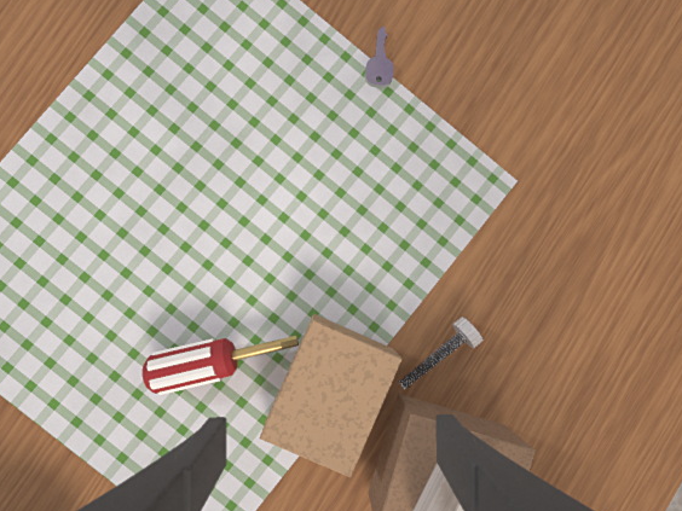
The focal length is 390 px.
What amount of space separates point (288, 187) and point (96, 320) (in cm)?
14.6

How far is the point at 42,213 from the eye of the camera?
9.55 inches

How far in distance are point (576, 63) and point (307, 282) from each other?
233 mm

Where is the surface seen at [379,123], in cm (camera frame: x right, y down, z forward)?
(2.5, -8.6, 25.7)

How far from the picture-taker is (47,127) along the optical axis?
9.67 inches

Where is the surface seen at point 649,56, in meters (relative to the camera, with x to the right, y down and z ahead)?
(0.211, -0.136, 0.270)

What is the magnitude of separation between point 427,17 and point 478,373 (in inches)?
9.38

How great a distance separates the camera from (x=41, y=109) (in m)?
0.246

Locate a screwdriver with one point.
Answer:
(201, 363)

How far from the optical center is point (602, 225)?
0.262 meters

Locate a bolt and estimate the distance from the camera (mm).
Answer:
[440, 353], 239 mm

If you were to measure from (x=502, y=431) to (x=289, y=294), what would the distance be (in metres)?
0.155

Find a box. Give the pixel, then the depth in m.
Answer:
(331,395), 0.214 m

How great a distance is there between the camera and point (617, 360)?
0.845ft

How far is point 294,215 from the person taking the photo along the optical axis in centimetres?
25.1

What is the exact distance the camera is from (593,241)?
261mm

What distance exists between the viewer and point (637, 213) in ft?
0.864

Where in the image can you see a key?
(380, 64)
